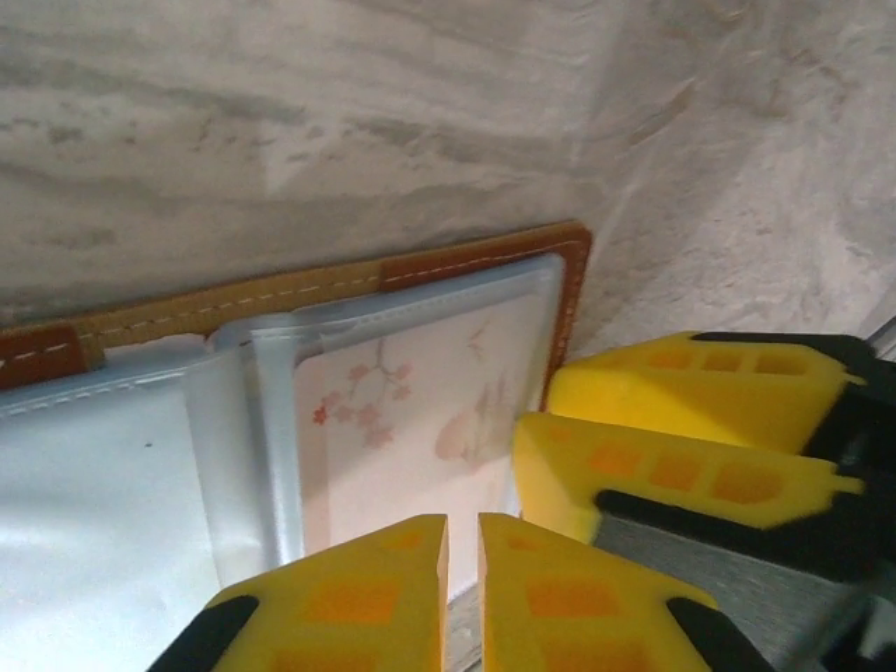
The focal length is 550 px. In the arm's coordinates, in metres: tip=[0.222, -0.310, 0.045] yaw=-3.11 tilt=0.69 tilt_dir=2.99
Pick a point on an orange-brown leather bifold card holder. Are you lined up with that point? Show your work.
Orange-brown leather bifold card holder: pixel (45, 350)
Spot straight below the gripper: (385, 463)
Error right in the image ≈ -0.043 m
Error up in the image ≈ 0.043 m
Image right, in the arm's axes = (cos(yaw), sin(yaw)) = (cos(-3.11), sin(-3.11)) = (-1.000, -0.032)
Image up, in the arm's axes = (-sin(yaw), cos(yaw)) = (0.032, -1.000)
Move = error right * image right + error up * image up = -0.043 * (-1.000, -0.032) + 0.043 * (0.032, -1.000) = (0.044, -0.042) m
New position = tip + move = (0.222, -0.310) + (0.044, -0.042) = (0.266, -0.352) m
Length of the move = sqrt(0.044^2 + (-0.042)^2) = 0.061 m
Lined up (within 0.02 m)? 0.061 >= 0.02, so no
